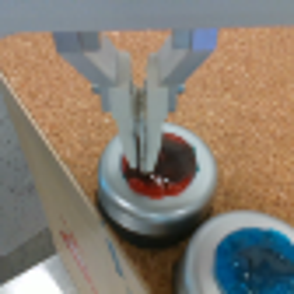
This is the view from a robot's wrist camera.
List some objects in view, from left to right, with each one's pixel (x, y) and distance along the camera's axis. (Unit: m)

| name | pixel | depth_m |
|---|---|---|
| cardboard box | [82, 239] | 0.332 |
| silver round tin | [138, 215] | 0.190 |
| silver round tin | [197, 260] | 0.167 |

